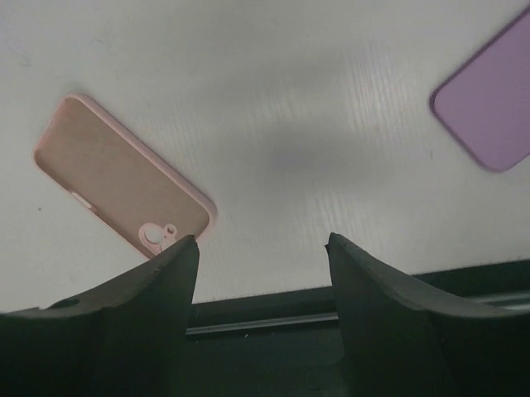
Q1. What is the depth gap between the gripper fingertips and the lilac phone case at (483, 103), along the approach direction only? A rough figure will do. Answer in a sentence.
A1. Measured along the approach axis, the fingertips are short of the lilac phone case at (483, 103) by 9 cm.

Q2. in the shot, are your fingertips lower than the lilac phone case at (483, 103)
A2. Yes.

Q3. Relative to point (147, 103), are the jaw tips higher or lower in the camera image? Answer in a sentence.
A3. The jaw tips are lower in the camera image.

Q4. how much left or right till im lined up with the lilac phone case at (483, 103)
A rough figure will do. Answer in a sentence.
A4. With respect to the gripper tips, the lateral displacement of the lilac phone case at (483, 103) is 14 cm to the right.

